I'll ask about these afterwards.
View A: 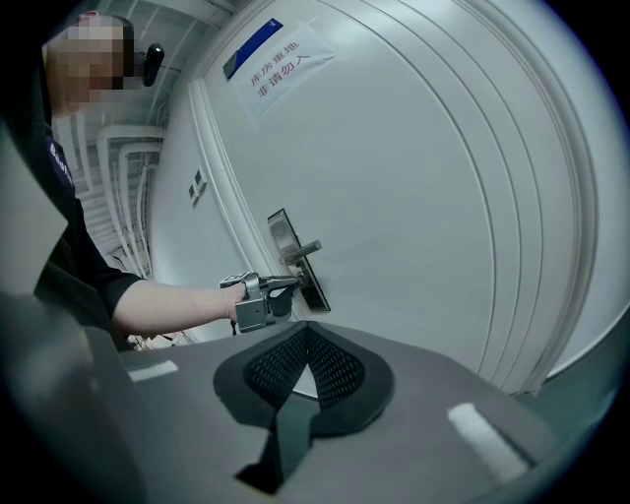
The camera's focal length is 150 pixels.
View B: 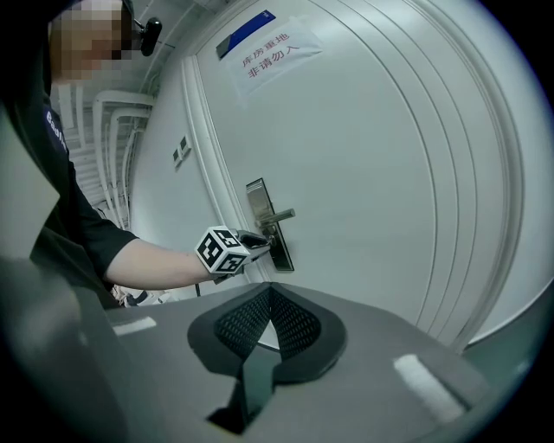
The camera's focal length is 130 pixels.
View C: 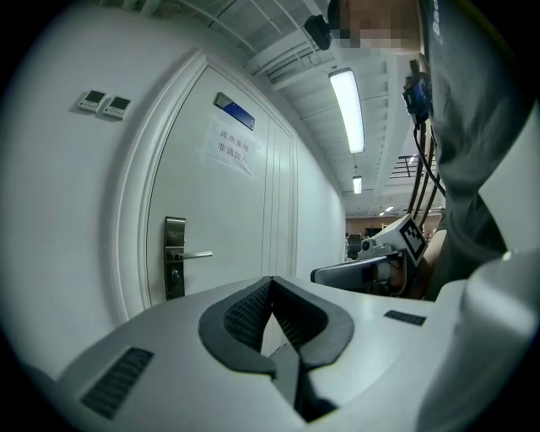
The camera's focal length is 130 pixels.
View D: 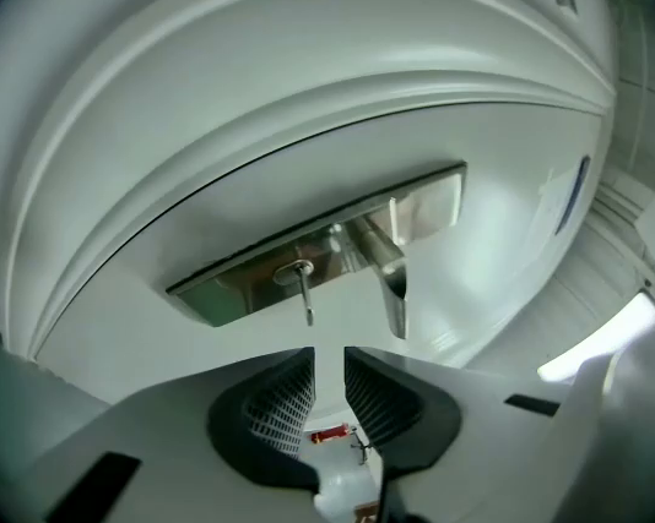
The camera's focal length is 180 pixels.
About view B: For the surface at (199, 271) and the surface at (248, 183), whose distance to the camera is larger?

surface at (248, 183)

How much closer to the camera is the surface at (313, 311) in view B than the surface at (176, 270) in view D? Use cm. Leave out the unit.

7.9

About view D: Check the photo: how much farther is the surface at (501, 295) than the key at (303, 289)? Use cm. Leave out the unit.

34.0

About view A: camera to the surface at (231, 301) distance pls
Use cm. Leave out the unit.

28.1

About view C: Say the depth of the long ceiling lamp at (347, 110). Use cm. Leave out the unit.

89.2

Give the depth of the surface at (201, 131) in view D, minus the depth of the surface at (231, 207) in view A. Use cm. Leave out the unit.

-38.8

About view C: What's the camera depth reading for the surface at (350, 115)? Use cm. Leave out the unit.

93.7

